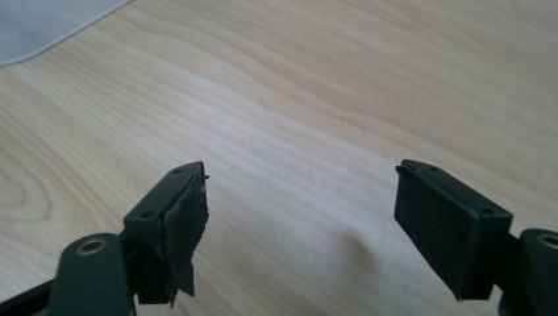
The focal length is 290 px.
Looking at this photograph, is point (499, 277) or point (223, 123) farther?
point (223, 123)

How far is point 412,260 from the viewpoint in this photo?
0.388 ft

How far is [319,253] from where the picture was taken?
11.8 centimetres

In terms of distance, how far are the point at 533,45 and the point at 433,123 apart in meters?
0.111

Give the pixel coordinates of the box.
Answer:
(40, 25)

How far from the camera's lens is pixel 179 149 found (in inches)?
5.42

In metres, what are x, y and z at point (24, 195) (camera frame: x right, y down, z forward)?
(-0.110, 0.016, 0.122)

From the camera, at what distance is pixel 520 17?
0.678 feet

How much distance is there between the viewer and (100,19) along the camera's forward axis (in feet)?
0.600

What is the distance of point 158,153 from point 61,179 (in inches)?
1.68

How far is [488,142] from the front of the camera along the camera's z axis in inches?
5.91

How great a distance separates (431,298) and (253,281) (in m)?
0.070

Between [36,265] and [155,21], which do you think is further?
[155,21]

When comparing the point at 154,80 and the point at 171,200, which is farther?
the point at 154,80

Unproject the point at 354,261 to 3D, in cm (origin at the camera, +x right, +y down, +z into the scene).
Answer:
(3.1, 4.2, 11.7)

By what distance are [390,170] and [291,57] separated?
0.089m

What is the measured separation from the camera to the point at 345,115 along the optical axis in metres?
0.154

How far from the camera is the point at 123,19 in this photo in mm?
184
